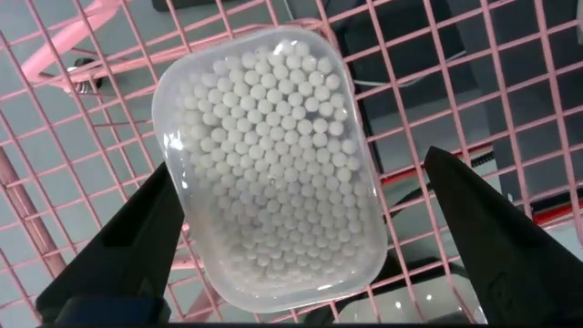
(1) Is the camera closer to point <541, 102> than to point <240, 259>? Yes or no?
Solution: No
(2) Is distance camera to point <352, 138> smaller than 8 inches? Yes or no?
Solution: Yes
(3) Tell me the distance from the viewpoint to point <275, 278>.
Solution: Around 3.9 inches.
(4) So how far away from us is point <417, 61> in this picture?
Solution: Point <417, 61> sits about 23.5 inches away.
(5) I want to know how far point <261, 223> is from the camera.
Solution: Approximately 3.7 inches.
